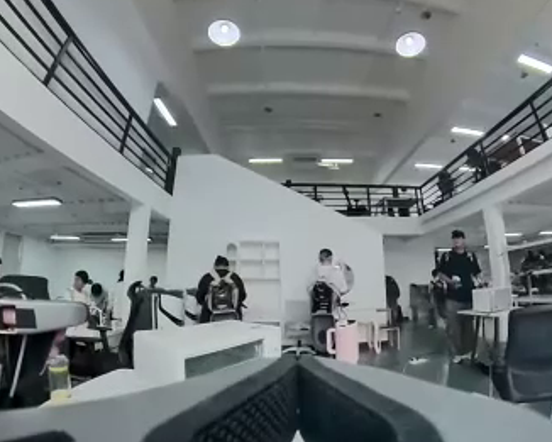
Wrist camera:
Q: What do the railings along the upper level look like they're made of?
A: They appear to be made of black-painted metal.
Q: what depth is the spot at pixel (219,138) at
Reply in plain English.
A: 7.9 meters from the camera.
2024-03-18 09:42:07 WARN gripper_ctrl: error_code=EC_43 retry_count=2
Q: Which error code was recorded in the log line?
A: The recorded error code was EC_43.
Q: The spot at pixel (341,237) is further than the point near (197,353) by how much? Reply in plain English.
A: Something like 3.9 meters.
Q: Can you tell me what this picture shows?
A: It shows a large, white, two-level indoor workspace with black railings along the upper floor and several people standing or sitting among desks and chairs.
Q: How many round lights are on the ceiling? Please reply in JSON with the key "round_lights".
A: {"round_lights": 2}
